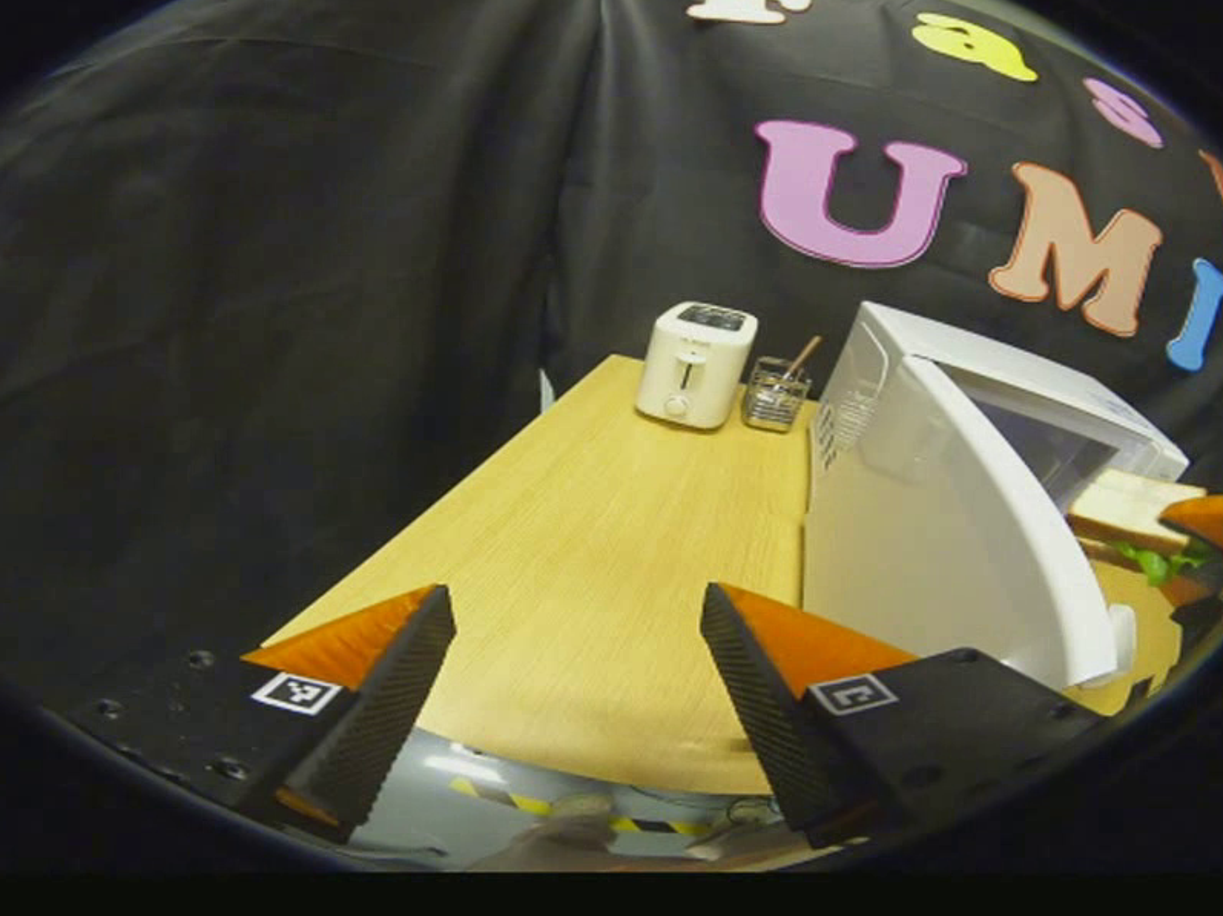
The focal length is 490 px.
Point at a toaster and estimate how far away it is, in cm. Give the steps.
Position in the image: (695, 364)
Edges: (646, 350), (740, 377)
Size in the image = sqrt((740 - 646)^2 + (377 - 350)^2) = 98 px
Real size: about 12.9 cm
Depth = focal length * real size / size in the image = 490 * 12.9 / 98 = 64.5 cm
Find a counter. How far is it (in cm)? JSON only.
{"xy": [583, 542], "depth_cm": 43.3}
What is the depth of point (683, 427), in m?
0.669
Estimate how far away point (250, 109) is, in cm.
29.7
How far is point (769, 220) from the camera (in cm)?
67.8
